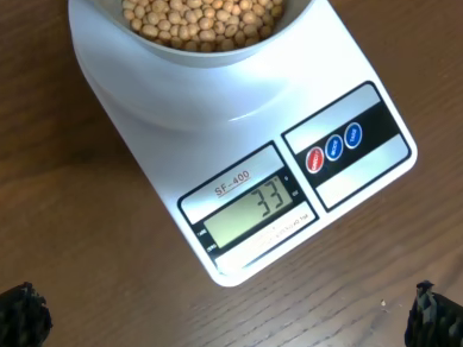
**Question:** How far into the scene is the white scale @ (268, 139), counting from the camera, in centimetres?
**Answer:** Approximately 22.8 cm

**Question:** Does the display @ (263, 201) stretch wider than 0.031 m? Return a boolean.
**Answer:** False

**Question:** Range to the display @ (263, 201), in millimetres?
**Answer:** Approximately 227 mm

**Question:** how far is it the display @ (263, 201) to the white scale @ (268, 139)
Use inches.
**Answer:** Approximately 1.4 in

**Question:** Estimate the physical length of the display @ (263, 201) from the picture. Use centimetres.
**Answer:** Approximately 5.1 cm

